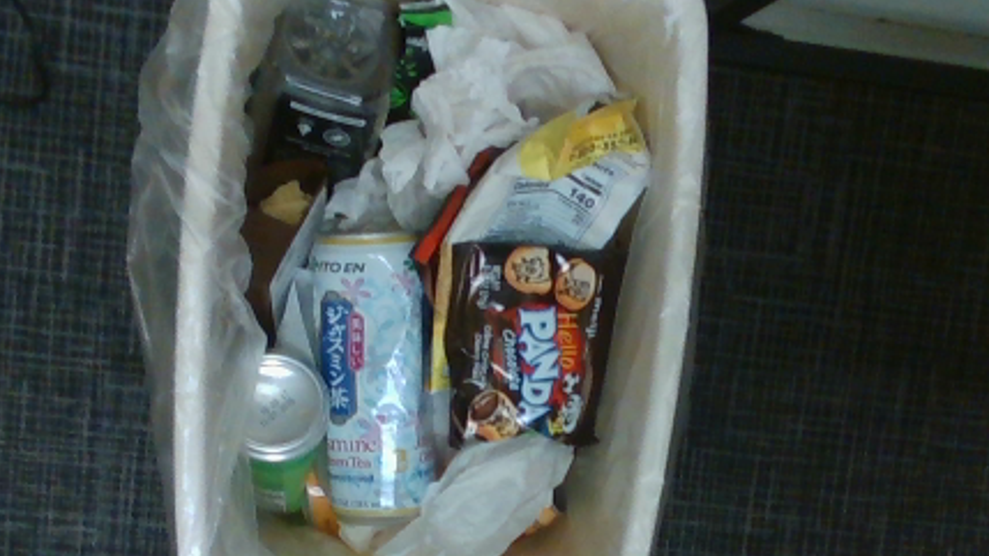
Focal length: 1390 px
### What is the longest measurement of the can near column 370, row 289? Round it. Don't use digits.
Six inches.

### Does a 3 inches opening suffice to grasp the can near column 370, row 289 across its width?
Yep.

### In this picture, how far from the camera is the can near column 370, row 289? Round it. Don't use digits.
Twenty-six inches.

